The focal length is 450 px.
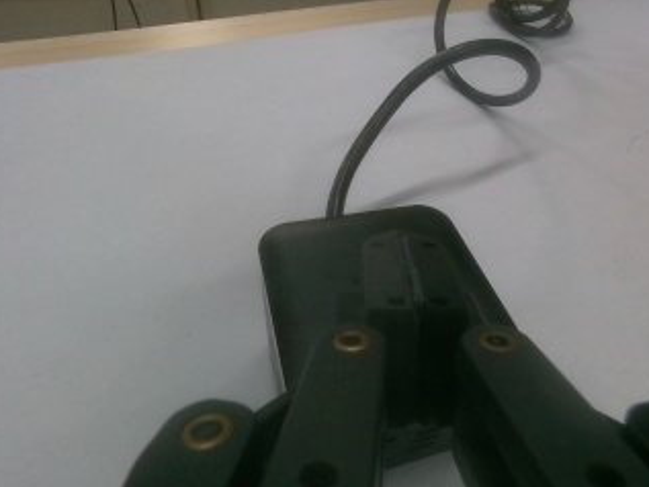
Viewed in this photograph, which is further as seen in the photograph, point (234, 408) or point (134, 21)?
point (134, 21)

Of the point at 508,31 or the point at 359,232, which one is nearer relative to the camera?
the point at 359,232

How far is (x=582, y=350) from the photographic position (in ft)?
0.563

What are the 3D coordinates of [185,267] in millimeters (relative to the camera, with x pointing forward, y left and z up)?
(196, 59, -10)

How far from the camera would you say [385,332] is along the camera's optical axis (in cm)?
7.8

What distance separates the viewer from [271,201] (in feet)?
0.739

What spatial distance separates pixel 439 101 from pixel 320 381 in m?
0.272

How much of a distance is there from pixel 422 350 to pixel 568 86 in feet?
1.059

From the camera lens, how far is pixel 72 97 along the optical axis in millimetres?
283

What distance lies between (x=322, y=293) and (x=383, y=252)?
0.016 meters

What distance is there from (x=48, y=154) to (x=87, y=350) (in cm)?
13.0

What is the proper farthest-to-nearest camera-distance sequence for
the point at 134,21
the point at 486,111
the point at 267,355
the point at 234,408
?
the point at 134,21 > the point at 486,111 > the point at 267,355 > the point at 234,408

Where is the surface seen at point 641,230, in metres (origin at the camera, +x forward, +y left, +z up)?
(0.220, -0.166, 0.007)

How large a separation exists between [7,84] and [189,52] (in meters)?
0.114

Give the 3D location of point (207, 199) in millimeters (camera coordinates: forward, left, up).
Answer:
(225, 57, 22)

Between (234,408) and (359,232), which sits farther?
(359,232)

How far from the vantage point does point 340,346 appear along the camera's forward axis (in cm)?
7.1

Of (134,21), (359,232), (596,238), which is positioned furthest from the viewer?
(134,21)

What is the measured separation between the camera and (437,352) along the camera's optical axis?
79mm

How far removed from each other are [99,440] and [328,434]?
0.125 metres

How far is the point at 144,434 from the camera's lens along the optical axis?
0.149m

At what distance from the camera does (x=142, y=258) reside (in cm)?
19.9

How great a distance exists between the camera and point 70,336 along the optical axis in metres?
0.173
